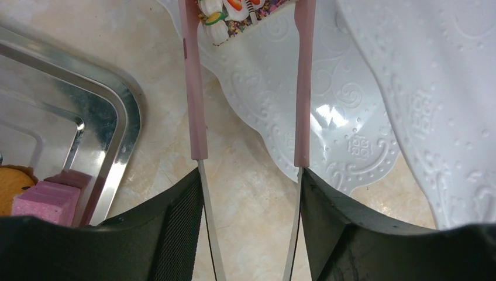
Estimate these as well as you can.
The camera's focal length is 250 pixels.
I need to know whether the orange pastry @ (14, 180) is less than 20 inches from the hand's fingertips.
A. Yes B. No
A. Yes
